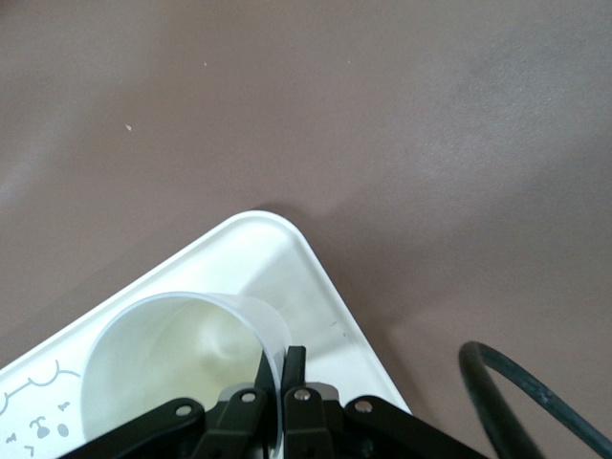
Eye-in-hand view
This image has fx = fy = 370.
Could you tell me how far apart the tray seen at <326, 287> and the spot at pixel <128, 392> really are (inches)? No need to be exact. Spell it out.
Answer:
four inches
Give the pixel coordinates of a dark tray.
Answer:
not in frame
